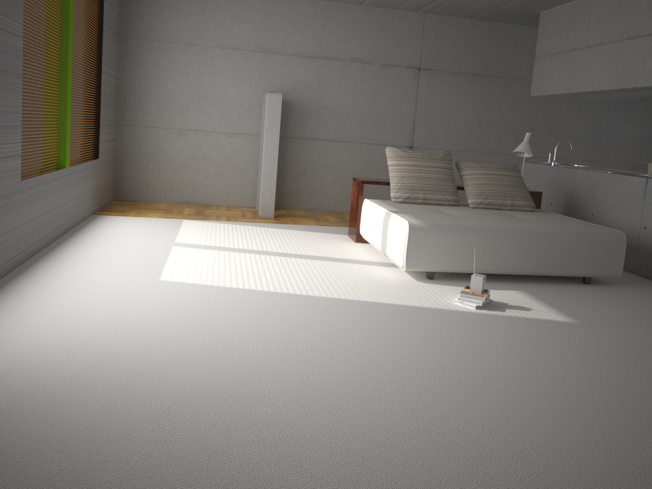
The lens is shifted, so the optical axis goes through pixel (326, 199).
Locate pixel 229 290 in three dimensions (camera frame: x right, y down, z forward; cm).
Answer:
(-72, 68, 420)

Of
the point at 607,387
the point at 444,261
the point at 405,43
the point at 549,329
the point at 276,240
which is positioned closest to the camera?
the point at 607,387

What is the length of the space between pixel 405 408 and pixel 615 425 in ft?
3.17

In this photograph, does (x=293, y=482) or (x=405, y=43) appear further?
(x=405, y=43)

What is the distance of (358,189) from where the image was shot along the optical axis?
6.43 meters

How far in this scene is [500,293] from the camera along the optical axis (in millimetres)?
4707

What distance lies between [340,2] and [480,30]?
2.26 metres

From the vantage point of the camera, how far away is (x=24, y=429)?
2.17 metres

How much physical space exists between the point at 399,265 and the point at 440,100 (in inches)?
181

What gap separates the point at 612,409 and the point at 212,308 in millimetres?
2395

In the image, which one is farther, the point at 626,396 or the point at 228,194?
the point at 228,194

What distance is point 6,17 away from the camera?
3.85 m

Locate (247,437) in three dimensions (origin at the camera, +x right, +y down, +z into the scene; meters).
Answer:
(-0.31, 0.94, 2.24)

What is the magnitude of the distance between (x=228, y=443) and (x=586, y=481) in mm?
1367

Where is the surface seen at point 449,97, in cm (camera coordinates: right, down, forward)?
(195, -161, 888)

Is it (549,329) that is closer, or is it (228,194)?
(549,329)

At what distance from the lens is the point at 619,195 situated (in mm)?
6235

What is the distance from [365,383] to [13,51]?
3.36 meters

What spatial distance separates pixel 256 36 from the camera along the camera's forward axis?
8.23m

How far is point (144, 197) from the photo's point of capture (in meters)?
8.25

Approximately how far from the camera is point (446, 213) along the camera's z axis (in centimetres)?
566

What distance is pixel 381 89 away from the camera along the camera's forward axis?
8.66 metres

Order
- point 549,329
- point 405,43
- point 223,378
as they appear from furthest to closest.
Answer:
point 405,43 → point 549,329 → point 223,378
